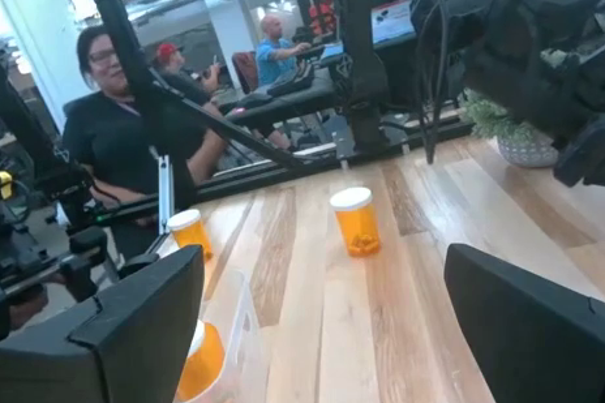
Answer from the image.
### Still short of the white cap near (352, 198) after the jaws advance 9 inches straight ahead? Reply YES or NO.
YES

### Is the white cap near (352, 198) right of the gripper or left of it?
Right

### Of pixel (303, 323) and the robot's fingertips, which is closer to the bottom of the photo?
Pixel (303, 323)

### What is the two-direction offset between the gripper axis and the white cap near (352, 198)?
Right by 2.3 inches, down by 4.5 inches

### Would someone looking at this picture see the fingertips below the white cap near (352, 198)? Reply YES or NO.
YES

